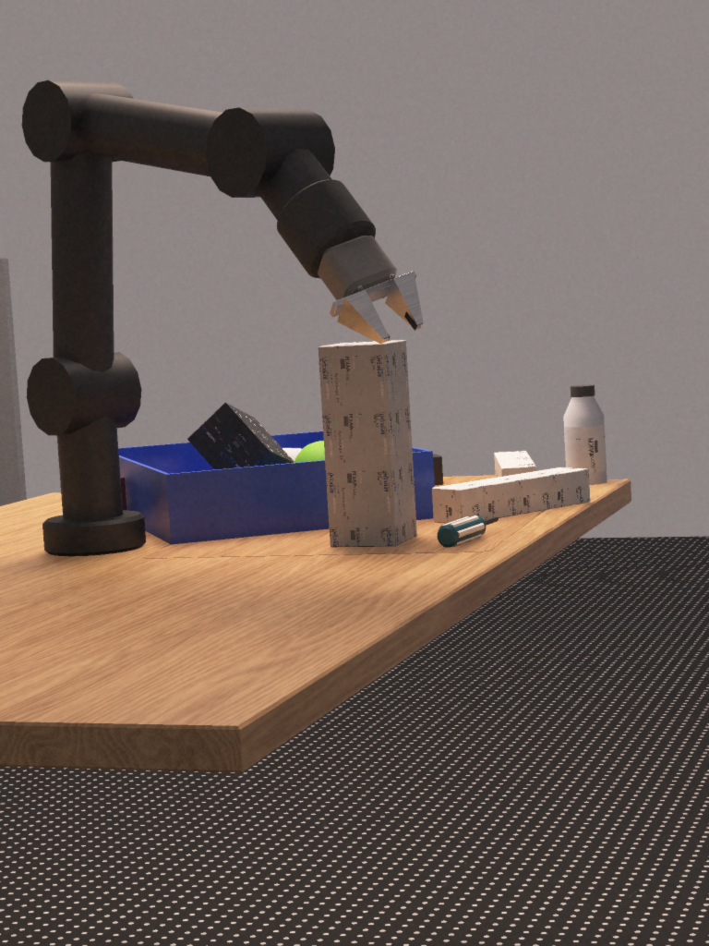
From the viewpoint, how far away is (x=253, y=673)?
134.7cm

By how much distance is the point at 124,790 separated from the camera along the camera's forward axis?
373.9cm

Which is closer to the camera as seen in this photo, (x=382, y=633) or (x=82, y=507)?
(x=382, y=633)

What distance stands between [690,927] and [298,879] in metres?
0.66

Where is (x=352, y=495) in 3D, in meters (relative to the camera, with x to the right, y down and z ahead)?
(-0.002, 0.023, 1.947)

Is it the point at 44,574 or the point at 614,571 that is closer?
the point at 44,574

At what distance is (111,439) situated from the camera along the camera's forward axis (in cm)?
203.2

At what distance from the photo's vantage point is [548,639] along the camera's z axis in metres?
5.00

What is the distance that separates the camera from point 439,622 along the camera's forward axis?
1.61 metres

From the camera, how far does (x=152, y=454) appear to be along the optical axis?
244.5 centimetres

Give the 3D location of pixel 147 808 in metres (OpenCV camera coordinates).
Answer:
(-0.385, 0.623, 3.595)

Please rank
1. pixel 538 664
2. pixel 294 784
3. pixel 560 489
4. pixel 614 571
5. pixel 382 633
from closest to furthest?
pixel 382 633, pixel 560 489, pixel 294 784, pixel 538 664, pixel 614 571

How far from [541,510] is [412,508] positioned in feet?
0.72

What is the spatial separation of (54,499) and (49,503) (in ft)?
0.18

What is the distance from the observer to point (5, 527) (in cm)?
231.0

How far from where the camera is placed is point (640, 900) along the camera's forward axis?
291.3 centimetres

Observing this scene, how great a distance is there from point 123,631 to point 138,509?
2.210 ft
